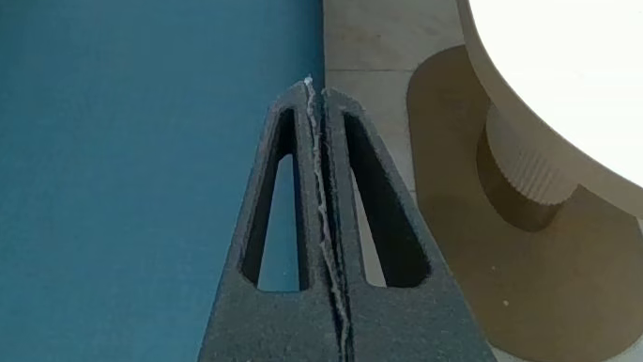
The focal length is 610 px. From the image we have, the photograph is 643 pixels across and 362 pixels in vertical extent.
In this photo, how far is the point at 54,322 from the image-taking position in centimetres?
51.3

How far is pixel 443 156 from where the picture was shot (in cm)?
120.0

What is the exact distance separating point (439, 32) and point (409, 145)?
0.357 meters

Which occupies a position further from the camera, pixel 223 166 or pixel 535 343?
pixel 535 343

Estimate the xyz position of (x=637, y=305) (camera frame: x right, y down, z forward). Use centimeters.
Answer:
(49.7, 19.3, 105.0)

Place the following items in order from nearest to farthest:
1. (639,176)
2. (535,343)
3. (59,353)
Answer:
(639,176), (59,353), (535,343)

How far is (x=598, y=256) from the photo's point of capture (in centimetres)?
109.2

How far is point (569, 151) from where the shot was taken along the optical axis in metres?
0.316

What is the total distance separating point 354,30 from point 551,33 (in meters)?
1.098

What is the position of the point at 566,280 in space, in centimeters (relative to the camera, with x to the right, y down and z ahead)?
(39.5, 15.9, 106.5)

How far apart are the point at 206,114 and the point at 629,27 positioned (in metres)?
0.425

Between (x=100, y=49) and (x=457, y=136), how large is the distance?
0.740 m

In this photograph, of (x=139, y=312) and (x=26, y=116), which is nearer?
(x=139, y=312)

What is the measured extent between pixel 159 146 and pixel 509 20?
1.285 feet

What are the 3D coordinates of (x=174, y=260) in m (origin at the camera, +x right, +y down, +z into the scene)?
(-0.135, 0.072, 0.556)

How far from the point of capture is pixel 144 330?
1.686 ft

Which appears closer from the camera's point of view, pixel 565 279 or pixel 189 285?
pixel 189 285

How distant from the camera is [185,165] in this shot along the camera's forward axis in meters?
0.620

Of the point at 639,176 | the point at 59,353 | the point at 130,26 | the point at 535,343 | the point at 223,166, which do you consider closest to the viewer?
the point at 639,176

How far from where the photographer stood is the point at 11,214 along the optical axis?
1.882 ft

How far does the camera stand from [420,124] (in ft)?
4.096

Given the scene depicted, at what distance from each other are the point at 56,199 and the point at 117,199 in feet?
0.200

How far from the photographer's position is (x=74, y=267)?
1.785ft
